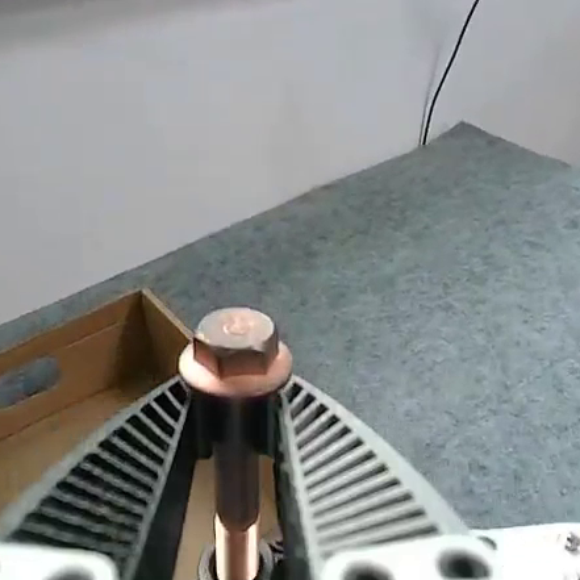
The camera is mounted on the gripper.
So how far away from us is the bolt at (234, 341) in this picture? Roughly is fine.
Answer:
11 cm
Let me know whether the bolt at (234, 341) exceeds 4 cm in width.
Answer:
no
